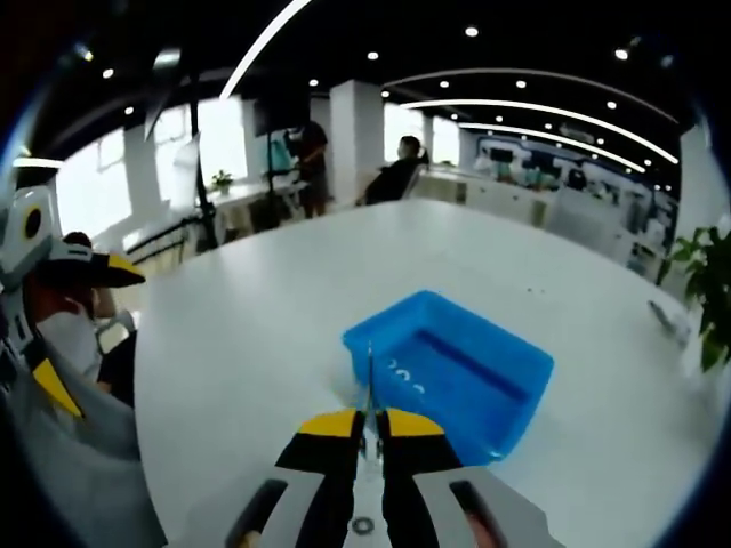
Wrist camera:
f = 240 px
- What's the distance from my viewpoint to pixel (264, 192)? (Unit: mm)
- About 1742 millimeters
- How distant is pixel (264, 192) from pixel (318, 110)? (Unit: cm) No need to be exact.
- About 287 centimeters
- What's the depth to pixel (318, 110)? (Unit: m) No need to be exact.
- About 3.34 meters
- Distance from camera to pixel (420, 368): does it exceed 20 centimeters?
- Yes
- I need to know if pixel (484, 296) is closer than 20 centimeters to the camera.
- No
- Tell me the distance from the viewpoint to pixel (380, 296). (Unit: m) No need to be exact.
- About 0.38 meters
